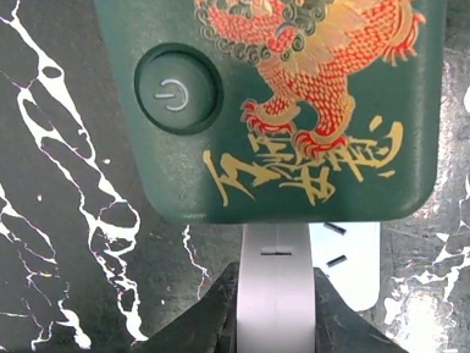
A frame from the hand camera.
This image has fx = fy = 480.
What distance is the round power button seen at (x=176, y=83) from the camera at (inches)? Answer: 3.0 inches
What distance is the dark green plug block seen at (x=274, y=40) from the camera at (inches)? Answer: 2.9 inches
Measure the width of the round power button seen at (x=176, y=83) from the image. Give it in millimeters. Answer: 13 millimeters
